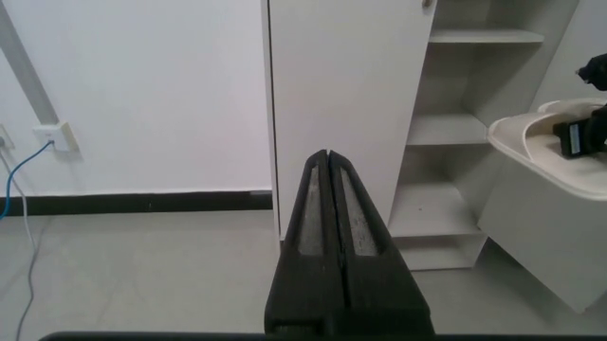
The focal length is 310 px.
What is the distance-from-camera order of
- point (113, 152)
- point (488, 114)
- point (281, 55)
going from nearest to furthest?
1. point (281, 55)
2. point (488, 114)
3. point (113, 152)

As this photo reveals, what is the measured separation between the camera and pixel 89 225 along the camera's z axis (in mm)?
855

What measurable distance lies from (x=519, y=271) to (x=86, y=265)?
109.2 cm

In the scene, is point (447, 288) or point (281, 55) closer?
point (281, 55)

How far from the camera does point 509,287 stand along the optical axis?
2.456ft

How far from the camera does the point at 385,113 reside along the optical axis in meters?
0.509

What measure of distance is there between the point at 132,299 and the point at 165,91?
0.482m

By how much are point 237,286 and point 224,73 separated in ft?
1.620

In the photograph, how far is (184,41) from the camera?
26.16 inches

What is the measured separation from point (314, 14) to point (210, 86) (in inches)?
14.85

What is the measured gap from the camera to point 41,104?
2.327ft

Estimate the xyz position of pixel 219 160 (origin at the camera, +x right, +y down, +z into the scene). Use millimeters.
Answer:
(-218, -35, 825)

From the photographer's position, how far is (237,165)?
835 mm

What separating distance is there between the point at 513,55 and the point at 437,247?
0.478m

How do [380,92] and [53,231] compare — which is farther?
[53,231]

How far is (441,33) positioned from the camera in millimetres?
528

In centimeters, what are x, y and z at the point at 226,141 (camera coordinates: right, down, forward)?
(-19.3, -8.2, 79.4)

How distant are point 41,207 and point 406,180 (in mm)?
1012

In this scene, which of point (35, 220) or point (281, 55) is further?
point (35, 220)

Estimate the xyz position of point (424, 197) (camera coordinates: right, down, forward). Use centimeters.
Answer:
(30.5, 5.9, 76.8)

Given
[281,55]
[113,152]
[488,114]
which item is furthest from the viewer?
[113,152]

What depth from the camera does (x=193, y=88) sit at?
71.8 centimetres

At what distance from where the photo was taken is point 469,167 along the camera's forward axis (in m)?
0.722
